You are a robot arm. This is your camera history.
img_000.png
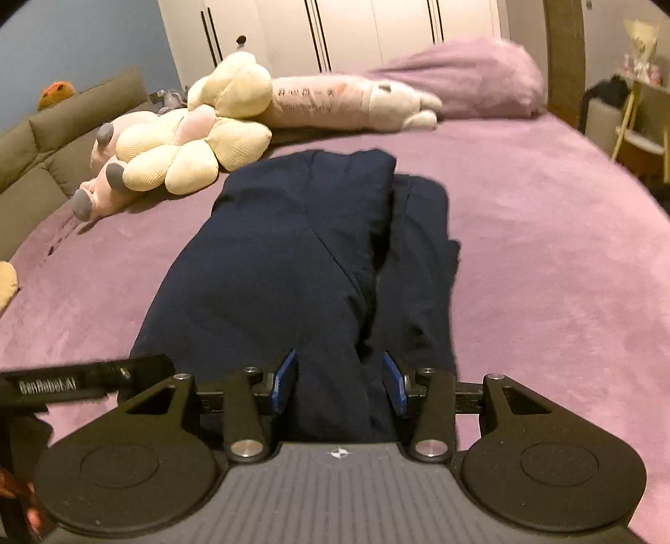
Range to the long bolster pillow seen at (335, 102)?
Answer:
Roughly 680 mm.
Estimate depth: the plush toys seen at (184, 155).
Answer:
Its depth is about 673 mm.
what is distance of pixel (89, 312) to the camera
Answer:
About 383 mm from the camera.
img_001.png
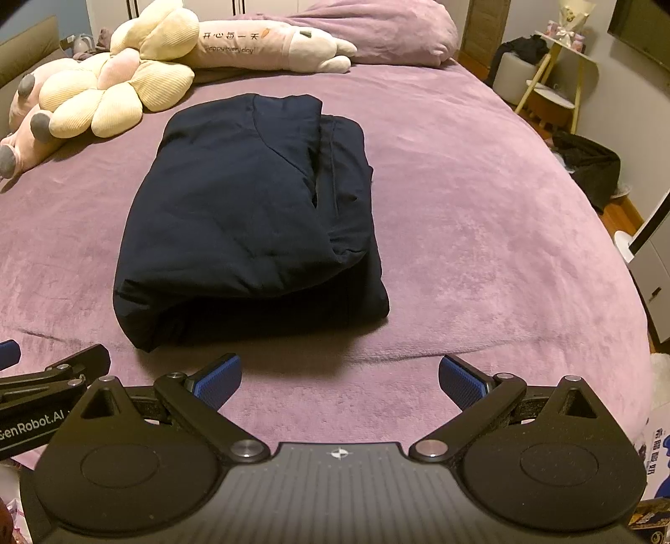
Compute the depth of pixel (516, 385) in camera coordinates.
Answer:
80 mm, roughly.
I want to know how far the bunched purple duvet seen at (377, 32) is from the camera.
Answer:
694 mm from the camera.
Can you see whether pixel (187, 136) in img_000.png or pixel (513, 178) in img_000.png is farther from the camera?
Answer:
Farther: pixel (187, 136) in img_000.png
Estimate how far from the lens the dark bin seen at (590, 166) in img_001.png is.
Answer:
Depth: 1224 mm.
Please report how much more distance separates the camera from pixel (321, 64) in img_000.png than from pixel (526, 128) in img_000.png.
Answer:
Around 1171 mm deeper.
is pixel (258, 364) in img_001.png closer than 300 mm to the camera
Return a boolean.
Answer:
True
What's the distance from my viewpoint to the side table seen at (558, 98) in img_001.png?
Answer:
Its depth is about 1460 mm.
